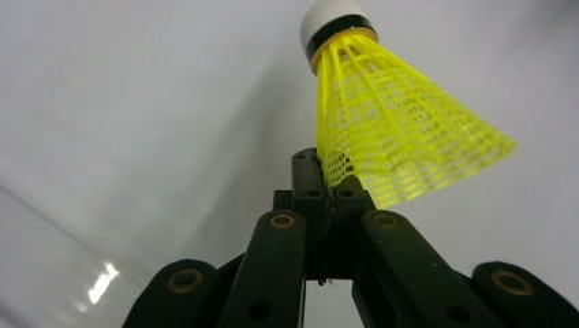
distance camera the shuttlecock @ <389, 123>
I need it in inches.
3.7

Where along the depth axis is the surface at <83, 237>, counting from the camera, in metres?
0.183

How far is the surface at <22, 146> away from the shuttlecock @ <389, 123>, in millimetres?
226

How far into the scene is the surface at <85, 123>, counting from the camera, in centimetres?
19.1

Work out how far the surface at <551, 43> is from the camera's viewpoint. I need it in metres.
0.190

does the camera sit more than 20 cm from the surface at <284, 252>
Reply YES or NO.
NO

